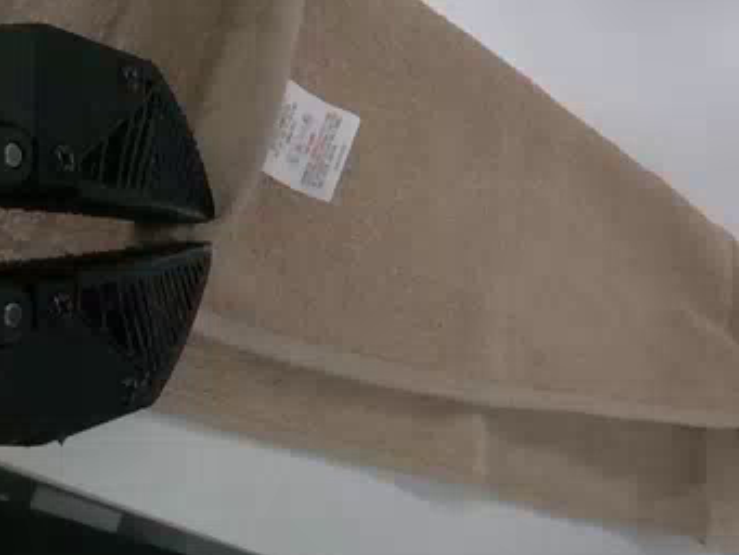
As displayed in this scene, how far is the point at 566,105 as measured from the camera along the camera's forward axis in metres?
0.42

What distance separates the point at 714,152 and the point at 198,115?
0.39 meters

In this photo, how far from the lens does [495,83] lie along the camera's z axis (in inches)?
14.28

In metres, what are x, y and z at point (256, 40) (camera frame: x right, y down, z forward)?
(-0.033, -0.071, 0.256)

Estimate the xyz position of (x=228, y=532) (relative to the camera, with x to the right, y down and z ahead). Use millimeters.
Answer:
(-42, 78, 275)

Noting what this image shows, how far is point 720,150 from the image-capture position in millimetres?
538

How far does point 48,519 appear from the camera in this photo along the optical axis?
72.2 cm

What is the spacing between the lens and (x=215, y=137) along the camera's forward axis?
0.25 metres

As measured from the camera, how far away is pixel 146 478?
257 millimetres

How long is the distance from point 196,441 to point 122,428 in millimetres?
24

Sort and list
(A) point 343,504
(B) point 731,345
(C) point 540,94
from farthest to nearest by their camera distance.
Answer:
(B) point 731,345 → (C) point 540,94 → (A) point 343,504

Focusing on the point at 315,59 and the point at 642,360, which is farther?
the point at 642,360

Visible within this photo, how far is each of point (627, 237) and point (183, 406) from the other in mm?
252

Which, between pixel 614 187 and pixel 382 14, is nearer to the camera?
pixel 382 14

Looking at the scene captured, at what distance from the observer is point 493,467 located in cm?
35.6

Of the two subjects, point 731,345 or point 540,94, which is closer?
point 540,94

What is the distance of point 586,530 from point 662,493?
2.59 inches

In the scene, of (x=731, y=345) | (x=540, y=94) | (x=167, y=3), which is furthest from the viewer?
(x=731, y=345)

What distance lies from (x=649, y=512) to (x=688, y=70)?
27.3 centimetres

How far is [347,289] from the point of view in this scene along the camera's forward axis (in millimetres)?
306

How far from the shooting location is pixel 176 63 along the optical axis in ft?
0.85

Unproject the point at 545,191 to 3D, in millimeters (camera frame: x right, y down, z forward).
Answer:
(81, -39, 384)

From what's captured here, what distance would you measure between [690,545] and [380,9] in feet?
1.14
